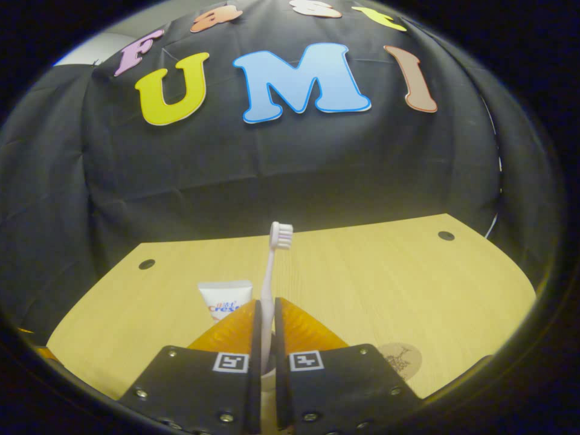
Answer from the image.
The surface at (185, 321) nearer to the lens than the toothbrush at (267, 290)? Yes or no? No.
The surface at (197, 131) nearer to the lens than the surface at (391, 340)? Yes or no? No.
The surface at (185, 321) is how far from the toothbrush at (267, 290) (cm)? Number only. 22.3
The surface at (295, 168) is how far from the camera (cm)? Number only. 49.9
